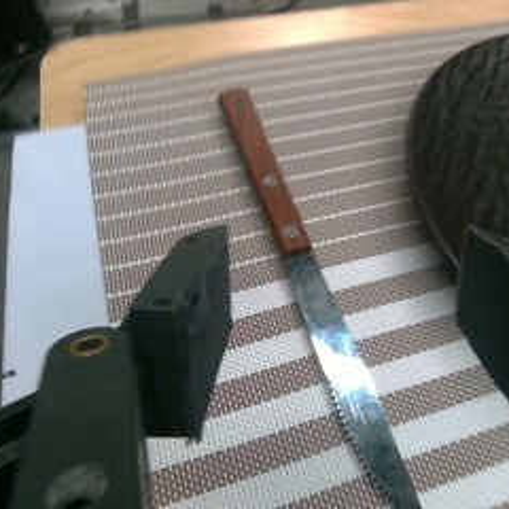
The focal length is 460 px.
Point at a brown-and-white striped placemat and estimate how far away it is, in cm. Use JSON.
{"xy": [272, 459], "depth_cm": 15.7}
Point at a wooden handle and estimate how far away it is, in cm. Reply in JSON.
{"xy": [247, 132], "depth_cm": 21.8}
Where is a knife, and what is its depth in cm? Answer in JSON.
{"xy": [346, 374], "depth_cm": 17.3}
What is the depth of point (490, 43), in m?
0.244
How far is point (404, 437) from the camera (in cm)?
16.3
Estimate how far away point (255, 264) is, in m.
0.196
